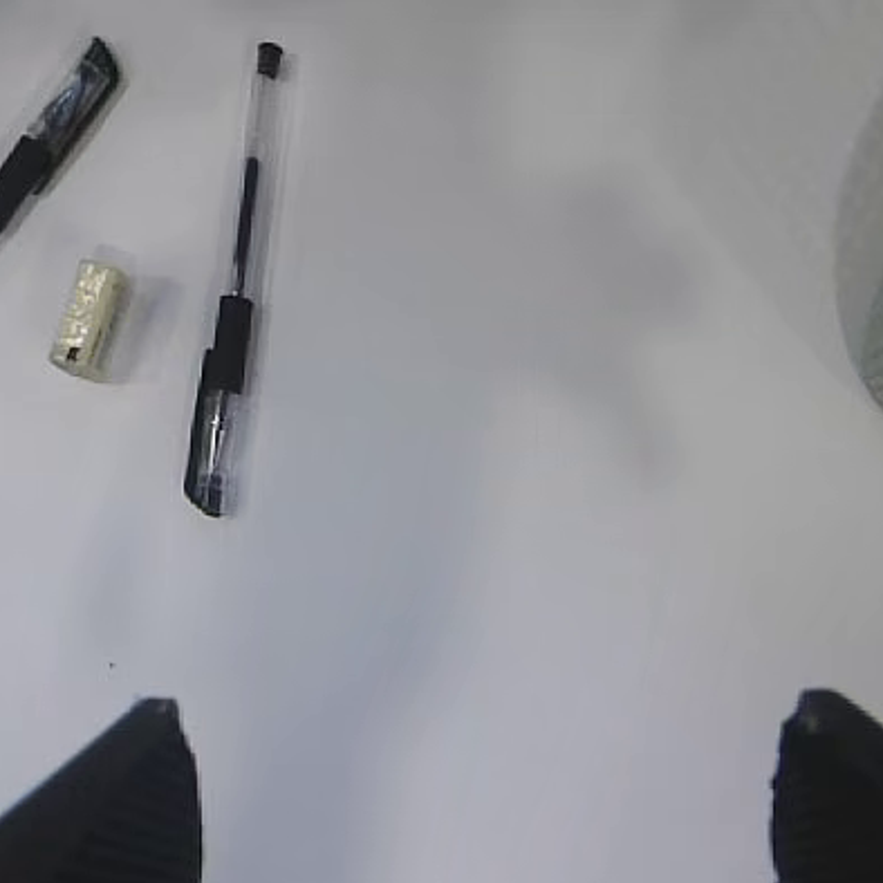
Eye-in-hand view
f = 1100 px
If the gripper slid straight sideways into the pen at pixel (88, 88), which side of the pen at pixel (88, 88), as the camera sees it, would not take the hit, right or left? Left.
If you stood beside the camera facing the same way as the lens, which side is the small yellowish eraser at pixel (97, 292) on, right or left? Left.
